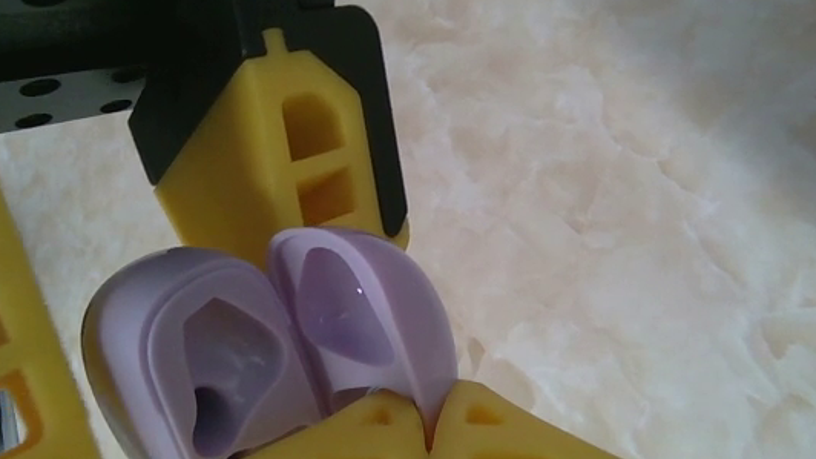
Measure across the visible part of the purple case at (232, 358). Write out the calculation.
Actual size ≈ 4.4 cm
Edges: (96, 398), (438, 298)
Apparent size = √((438 - 96)² + (398 - 298)²) = 356 px
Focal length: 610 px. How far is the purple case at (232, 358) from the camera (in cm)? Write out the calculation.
Depth = focal length · actual size / apparent size = 610 · 4.4 / 356 = 7.5 cm
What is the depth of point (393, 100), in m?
0.330
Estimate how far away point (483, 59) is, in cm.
31.3
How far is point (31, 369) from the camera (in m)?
0.068
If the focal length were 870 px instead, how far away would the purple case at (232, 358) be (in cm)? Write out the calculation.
Depth = focal length · actual size / apparent size = 870 · 4.4 / 356 = 10.8 cm
